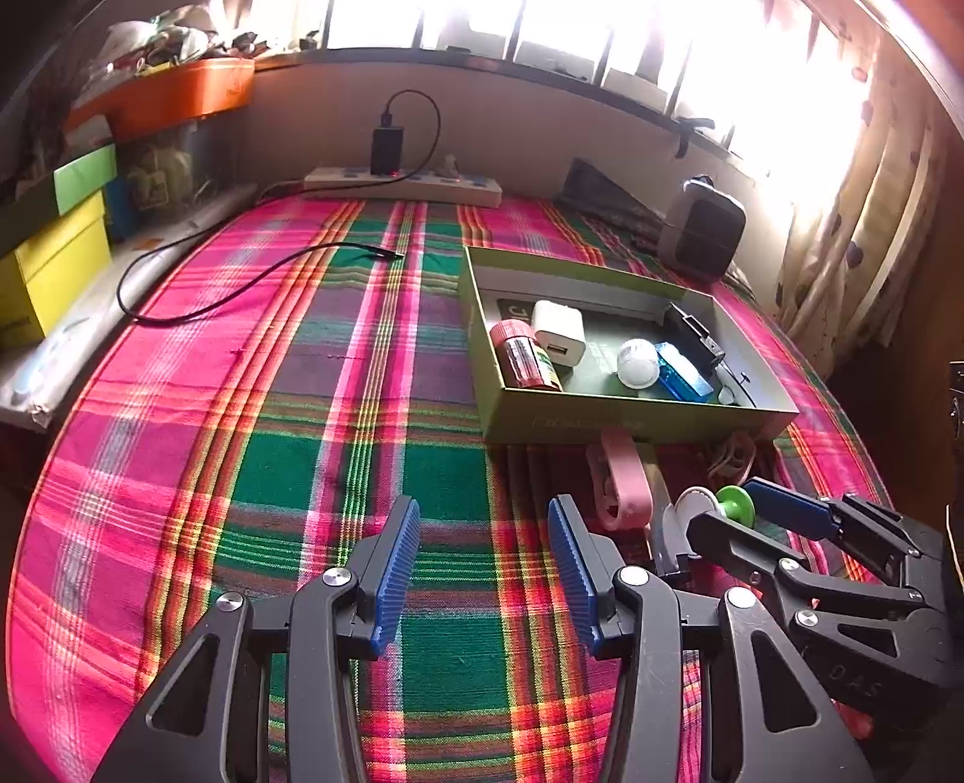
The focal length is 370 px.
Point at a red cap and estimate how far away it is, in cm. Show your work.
Position in the image: (513, 327)
Endpoints: (490, 336), (531, 327)
Apparent size = sqrt((531 - 490)**2 + (336 - 327)**2) = 42 px
Real size ~ 2.2 cm
Depth = focal length * real size / apparent size = 370 * 2.2 / 42 = 19.4 cm
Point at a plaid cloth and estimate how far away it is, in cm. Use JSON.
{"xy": [229, 450], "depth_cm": 14.3}
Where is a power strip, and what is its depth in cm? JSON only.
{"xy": [476, 191], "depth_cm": 41.1}
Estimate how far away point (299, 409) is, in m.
0.167
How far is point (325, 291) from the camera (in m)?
0.237
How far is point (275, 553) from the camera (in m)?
0.120
